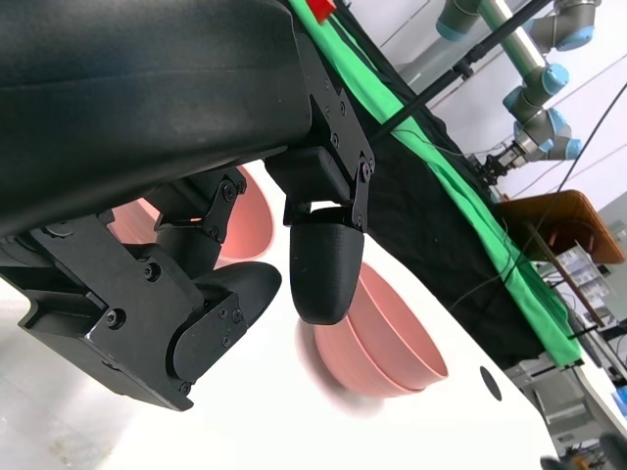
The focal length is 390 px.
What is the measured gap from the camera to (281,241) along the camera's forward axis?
406mm

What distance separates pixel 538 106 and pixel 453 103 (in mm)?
808

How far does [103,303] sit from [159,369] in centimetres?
2.3

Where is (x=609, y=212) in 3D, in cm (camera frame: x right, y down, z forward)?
(115.9, -8.9, 153.1)

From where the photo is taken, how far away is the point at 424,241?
933 millimetres

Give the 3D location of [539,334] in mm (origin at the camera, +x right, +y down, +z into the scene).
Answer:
(552, 249, 965)

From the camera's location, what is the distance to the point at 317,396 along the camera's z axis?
30.4cm

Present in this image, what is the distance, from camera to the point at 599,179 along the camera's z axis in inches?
79.79

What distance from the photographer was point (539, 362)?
1.012 metres

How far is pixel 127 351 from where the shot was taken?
8.2 cm

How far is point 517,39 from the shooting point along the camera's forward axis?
1.159 metres

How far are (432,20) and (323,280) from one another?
2071mm

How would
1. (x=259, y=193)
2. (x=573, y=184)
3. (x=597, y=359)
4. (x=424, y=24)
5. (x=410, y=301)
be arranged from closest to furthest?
(x=259, y=193)
(x=410, y=301)
(x=597, y=359)
(x=424, y=24)
(x=573, y=184)

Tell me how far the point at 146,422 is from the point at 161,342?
0.440ft

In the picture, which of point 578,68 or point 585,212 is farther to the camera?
point 578,68

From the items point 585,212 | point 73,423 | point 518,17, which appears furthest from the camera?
point 585,212

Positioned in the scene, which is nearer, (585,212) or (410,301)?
(410,301)

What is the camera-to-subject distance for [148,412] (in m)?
0.197

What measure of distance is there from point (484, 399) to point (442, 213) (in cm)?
45.4

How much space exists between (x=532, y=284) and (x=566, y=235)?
0.616 feet

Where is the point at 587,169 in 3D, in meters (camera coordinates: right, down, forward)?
(1.409, -0.344, 2.019)

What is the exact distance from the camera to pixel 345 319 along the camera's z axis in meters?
0.286

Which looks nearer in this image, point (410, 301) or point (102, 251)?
point (102, 251)
